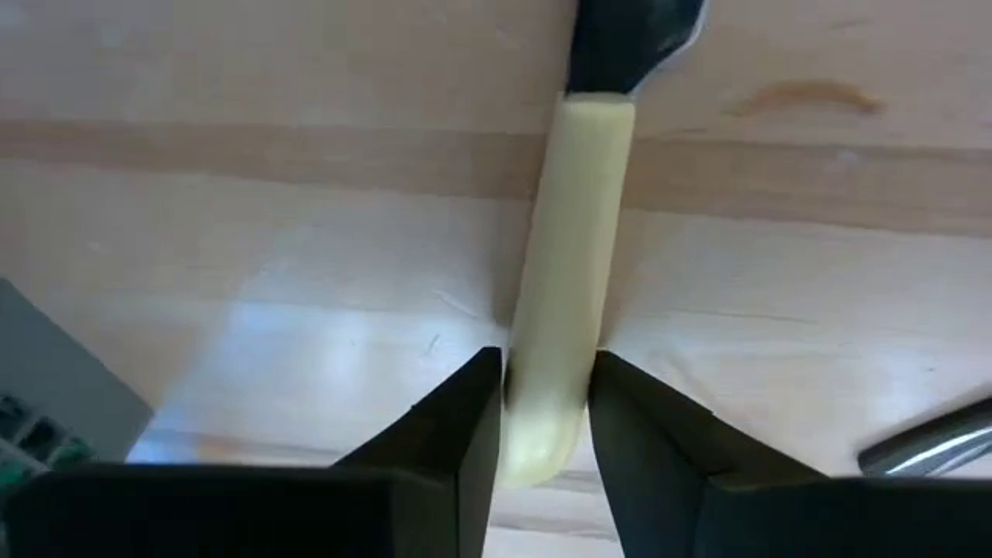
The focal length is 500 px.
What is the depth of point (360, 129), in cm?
8.2
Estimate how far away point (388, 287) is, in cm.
10.9
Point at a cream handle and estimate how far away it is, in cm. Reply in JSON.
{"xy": [577, 208], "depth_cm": 8.1}
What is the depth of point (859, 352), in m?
0.105
